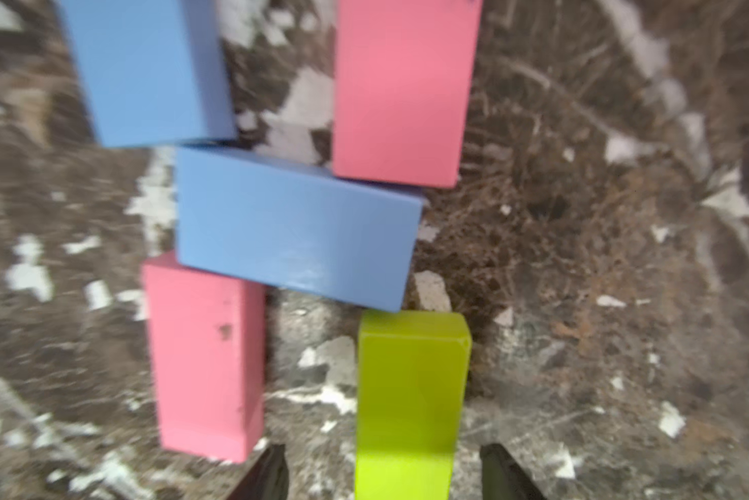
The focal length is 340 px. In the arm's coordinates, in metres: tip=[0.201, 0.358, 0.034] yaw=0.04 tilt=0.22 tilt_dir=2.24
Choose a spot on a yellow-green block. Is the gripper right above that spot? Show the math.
Yellow-green block: pixel (408, 412)
Spot straight below the gripper: (387, 446)
Gap right in the picture ≈ 0.006 m
Gap up in the picture ≈ 0.012 m
Picture right, in the arm's axes = (cos(yaw), sin(yaw)) = (cos(0.04), sin(0.04)) = (0.999, 0.040)
Picture up, in the arm's axes = (-sin(yaw), cos(yaw)) = (-0.040, 0.999)
Move = gap right * picture right + gap up * picture up = 0.006 * (0.999, 0.040) + 0.012 * (-0.040, 0.999) = (0.006, 0.012) m
New position = tip + move = (0.201, 0.358) + (0.006, 0.012) = (0.207, 0.370) m
Distance to move = sqrt(0.006^2 + 0.012^2) = 0.013 m
Lined up (within 0.02 m)? 0.013 < 0.02, so yes
